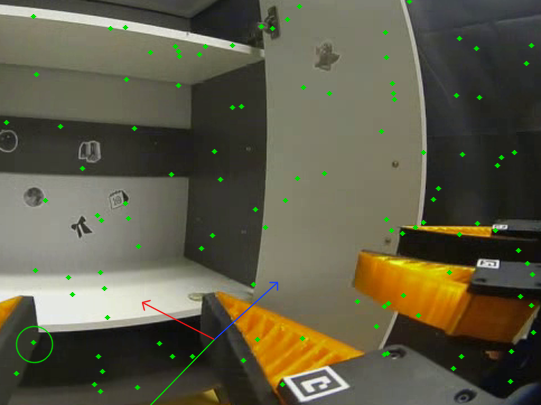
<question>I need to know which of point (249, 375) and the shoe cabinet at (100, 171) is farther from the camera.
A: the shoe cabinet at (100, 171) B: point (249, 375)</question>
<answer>A</answer>
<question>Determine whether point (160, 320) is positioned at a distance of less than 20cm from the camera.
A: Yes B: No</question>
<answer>B</answer>
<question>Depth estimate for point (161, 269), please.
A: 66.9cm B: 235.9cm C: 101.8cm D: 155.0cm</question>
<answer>A</answer>
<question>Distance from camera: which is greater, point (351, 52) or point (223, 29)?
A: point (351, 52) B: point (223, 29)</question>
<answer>B</answer>
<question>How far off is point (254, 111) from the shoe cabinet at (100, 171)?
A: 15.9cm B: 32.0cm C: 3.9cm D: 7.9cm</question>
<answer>B</answer>
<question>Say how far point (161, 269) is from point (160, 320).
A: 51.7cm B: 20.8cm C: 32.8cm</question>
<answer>B</answer>
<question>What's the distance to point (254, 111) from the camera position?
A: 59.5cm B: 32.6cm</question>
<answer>A</answer>
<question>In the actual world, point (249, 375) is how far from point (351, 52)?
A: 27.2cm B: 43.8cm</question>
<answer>B</answer>
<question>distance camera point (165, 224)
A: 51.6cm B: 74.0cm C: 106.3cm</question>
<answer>B</answer>
